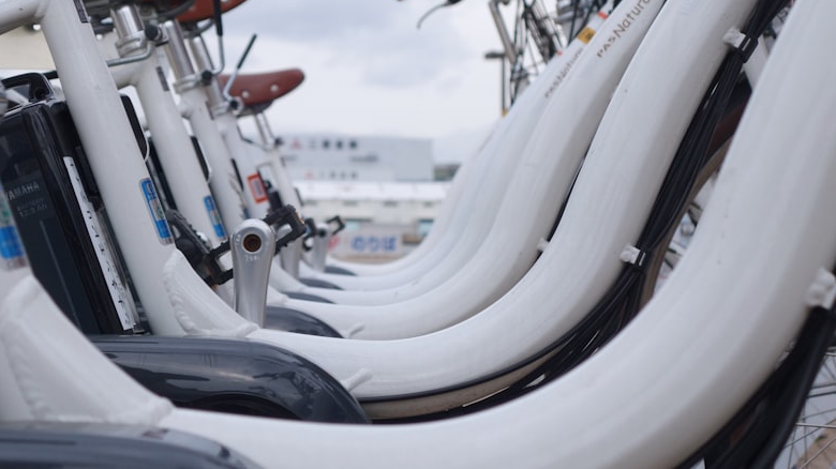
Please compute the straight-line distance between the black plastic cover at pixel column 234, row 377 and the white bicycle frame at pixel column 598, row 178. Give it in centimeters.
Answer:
37.8cm
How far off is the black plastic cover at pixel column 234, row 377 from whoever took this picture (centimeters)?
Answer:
131.1cm
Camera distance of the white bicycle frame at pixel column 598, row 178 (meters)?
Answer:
1.471m
